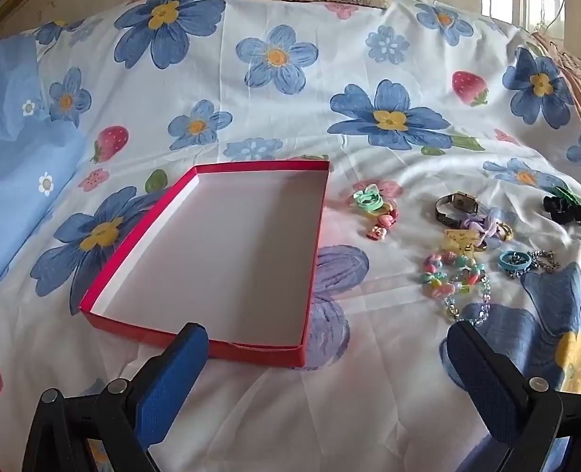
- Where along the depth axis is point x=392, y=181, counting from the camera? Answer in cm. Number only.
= 39.7
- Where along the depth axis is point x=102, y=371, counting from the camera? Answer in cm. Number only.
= 19.3
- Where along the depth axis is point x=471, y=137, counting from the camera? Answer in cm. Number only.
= 52.8
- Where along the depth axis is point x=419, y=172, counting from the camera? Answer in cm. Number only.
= 41.2
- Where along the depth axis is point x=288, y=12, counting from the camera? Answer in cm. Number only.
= 50.7
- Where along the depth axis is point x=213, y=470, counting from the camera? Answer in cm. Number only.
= 13.0
